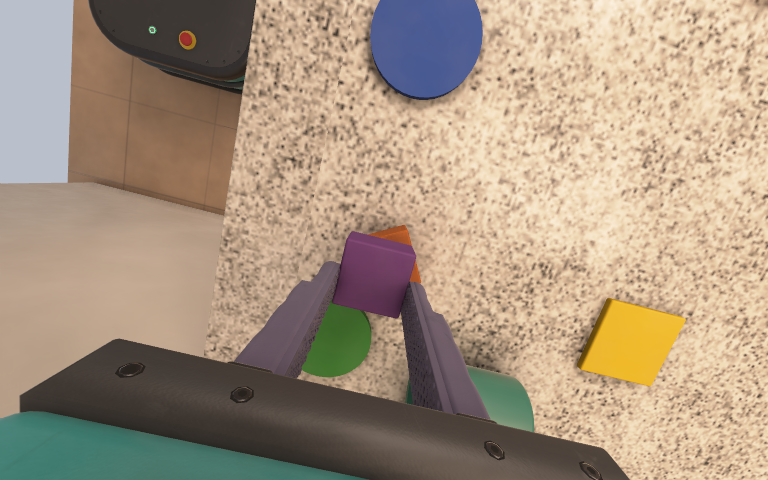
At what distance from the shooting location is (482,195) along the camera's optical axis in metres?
0.263

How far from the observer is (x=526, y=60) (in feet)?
0.786

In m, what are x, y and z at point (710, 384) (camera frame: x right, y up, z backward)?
(0.350, -0.155, -0.306)

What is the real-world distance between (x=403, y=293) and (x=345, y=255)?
0.049 m

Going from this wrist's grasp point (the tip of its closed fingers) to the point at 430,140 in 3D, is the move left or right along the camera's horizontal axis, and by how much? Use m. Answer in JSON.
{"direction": "right", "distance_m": 0.050}

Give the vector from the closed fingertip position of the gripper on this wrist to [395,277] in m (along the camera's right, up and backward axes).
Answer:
(0.017, 0.008, 0.006)

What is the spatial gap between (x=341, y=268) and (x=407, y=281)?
0.047m

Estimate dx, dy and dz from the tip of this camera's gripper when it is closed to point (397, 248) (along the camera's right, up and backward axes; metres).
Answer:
(0.019, 0.028, 0.004)

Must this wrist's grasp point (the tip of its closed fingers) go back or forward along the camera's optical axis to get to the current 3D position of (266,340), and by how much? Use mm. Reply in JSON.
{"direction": "back", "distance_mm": 107}

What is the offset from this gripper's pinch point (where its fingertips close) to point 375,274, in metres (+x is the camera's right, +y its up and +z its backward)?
(0.003, 0.010, 0.007)

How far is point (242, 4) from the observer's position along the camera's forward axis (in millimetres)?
794

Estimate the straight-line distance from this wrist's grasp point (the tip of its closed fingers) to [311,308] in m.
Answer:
0.080

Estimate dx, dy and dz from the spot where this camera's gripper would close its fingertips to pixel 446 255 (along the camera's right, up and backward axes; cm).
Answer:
(6.9, 1.9, -6.9)

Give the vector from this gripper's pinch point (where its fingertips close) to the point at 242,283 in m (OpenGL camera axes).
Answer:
(-0.130, -0.009, -0.075)

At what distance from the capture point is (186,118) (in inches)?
43.64

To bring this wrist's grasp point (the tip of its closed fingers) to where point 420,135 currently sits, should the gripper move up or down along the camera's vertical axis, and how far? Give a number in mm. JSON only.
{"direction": "up", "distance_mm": 126}

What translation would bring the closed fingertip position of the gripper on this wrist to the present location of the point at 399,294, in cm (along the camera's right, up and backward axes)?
(2.0, -0.4, 0.4)

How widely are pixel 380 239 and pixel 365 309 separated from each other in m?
0.053

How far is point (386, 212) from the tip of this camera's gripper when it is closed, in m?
0.086

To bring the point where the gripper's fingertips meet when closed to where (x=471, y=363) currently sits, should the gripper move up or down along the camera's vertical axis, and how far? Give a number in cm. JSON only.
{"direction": "down", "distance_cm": 9.6}
